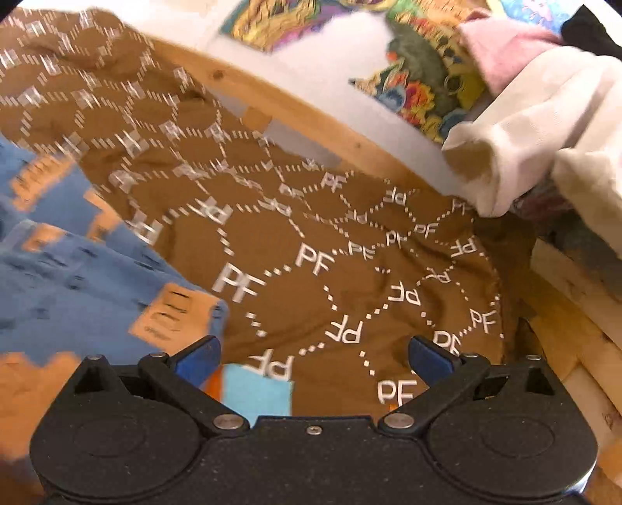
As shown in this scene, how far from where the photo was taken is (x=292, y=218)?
286 millimetres

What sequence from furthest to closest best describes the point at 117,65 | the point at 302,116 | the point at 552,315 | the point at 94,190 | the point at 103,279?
the point at 302,116 → the point at 552,315 → the point at 117,65 → the point at 94,190 → the point at 103,279

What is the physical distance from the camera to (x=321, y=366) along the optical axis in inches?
8.19

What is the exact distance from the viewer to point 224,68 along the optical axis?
40.4 centimetres

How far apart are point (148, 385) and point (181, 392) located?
17 mm

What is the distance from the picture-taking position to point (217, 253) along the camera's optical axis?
0.220 metres

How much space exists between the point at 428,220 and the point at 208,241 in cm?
29.0

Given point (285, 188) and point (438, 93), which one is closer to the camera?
point (285, 188)

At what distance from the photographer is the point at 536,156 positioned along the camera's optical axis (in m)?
0.234

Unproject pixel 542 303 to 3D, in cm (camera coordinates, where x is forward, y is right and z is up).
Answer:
(36.9, 37.5, -6.0)

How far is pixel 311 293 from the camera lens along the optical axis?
0.243m

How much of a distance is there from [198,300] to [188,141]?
278 millimetres

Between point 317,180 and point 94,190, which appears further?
point 317,180

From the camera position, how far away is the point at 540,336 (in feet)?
1.131

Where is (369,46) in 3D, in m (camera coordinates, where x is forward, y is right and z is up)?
(0.443, 0.108, 0.436)

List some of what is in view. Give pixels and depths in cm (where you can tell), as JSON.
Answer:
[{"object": "pants", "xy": [78, 272], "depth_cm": 14.6}, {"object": "pink cloth", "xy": [505, 51]}, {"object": "bare brown cover", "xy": [311, 253], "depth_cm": 26.1}, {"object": "cream garment", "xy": [525, 148], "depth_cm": 23.3}, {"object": "light-blue cloth", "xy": [259, 390], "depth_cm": 16.9}]

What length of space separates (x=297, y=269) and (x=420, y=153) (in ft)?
1.442

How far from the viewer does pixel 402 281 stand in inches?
10.86
